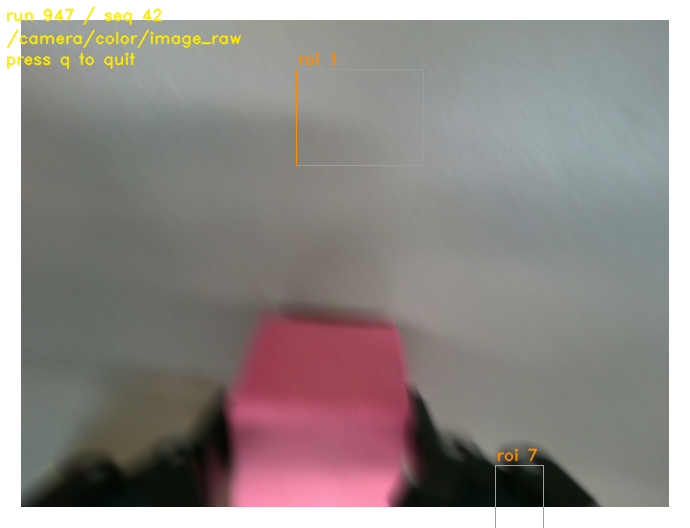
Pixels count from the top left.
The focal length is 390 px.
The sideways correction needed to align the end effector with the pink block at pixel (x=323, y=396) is 0.002 m right.
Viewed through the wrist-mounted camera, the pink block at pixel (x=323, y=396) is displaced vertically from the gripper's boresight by 0.018 m up.
